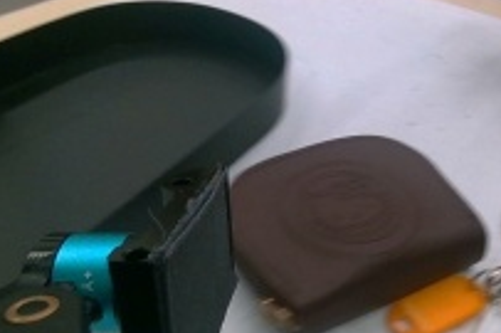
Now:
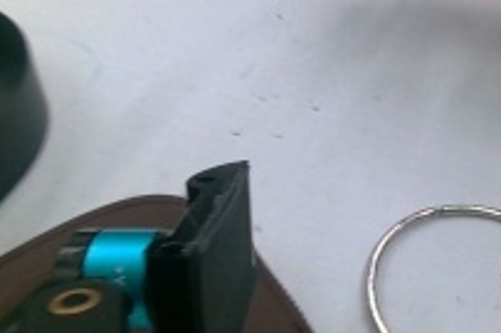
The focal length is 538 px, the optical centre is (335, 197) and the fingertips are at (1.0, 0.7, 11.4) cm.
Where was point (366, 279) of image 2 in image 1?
out of view
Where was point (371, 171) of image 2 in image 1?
out of view
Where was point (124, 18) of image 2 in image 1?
[329, 45]
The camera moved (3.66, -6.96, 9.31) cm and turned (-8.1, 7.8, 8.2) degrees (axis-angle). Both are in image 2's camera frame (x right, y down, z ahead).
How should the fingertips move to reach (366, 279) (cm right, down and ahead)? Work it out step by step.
In image 1: out of view, so can't triangulate
Estimated depth ≈ 19.8 cm
Right of the camera = (x - centre x) · depth / focal length = (366 - 335) · 19.8 / 538 = 1.1 cm
Down from the camera = (y - centre y) · depth / focal length = (279 - 197) · 19.8 / 538 = 3.0 cm
From the fingertips = (right, down, depth) - fingertips = (1.1, 3.0, 19.8) - (1.0, 0.7, 11.4) = (0.1, 2.3, 8.4) cm
Between the fingers? no
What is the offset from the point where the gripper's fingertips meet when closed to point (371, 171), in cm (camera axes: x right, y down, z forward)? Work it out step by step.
In image 1: out of view, so can't triangulate
Estimated depth ≈ 23.7 cm
Right of the camera = (x - centre x) · depth / focal length = (371 - 335) · 23.7 / 538 = 1.6 cm
Down from the camera = (y - centre y) · depth / focal length = (171 - 197) · 23.7 / 538 = -1.1 cm
From the fingertips = (right, down, depth) - fingertips = (1.6, -1.1, 23.7) - (1.0, 0.7, 11.4) = (0.6, -1.8, 12.3) cm
Between the fingers? no
